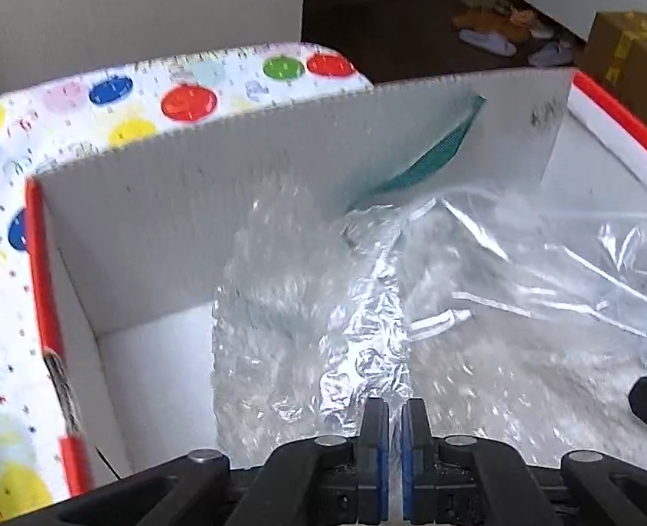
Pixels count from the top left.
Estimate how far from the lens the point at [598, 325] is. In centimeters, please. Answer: about 19.6 centimeters
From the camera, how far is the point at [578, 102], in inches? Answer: about 11.0 inches
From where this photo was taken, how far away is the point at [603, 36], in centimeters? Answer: about 145.8 centimeters
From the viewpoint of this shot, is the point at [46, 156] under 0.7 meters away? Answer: yes
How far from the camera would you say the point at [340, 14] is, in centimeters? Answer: about 217.6 centimeters
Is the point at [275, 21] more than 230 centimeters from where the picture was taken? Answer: no
